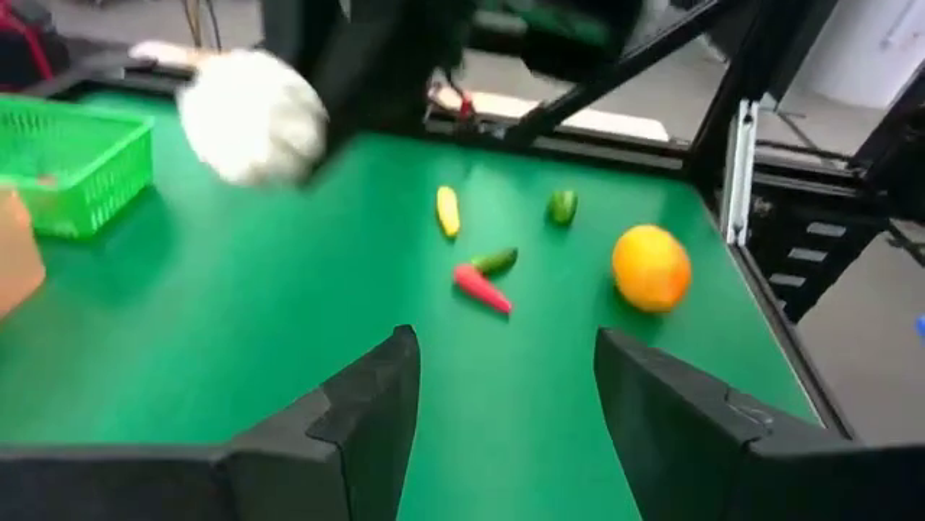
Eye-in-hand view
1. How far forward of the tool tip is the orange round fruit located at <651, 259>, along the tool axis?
~23.6 centimetres
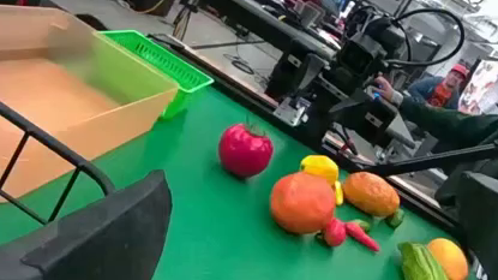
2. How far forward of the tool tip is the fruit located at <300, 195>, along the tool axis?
~28.7 centimetres
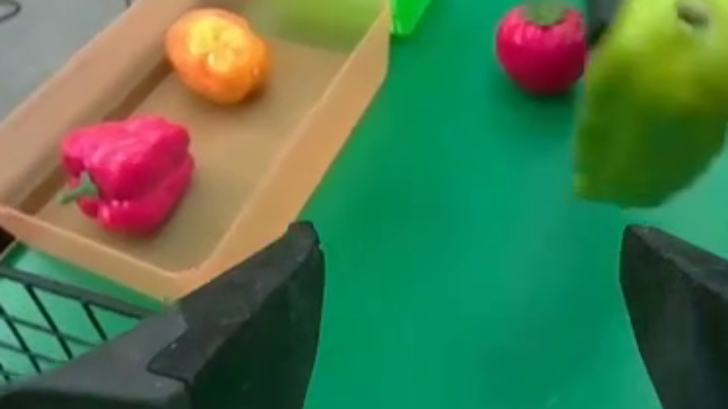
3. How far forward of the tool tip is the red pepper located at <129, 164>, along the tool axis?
~24.7 centimetres
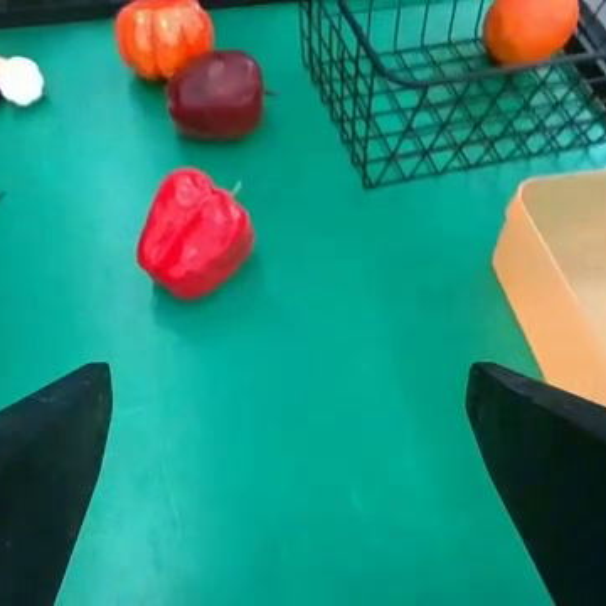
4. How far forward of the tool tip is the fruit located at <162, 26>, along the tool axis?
~38.7 centimetres
